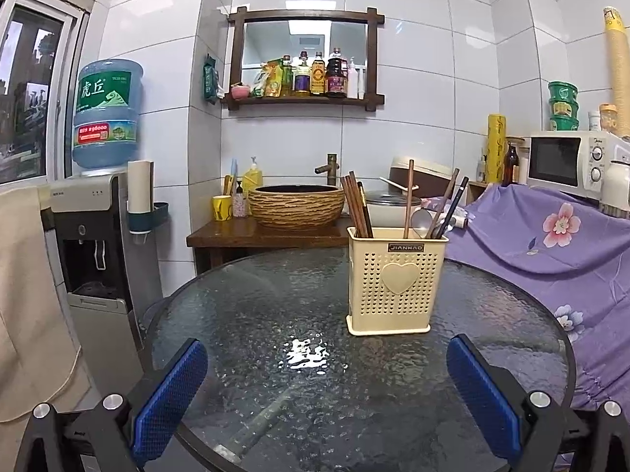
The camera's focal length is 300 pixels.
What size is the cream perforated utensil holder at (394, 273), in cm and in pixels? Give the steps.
True span ≈ 16.7 cm
Edges: (396, 333), (397, 228)
Span in the image = √((397 - 396)² + (333 - 228)²) = 105 px
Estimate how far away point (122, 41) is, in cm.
77.9
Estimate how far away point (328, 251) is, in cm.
87.7
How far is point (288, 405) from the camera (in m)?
0.30
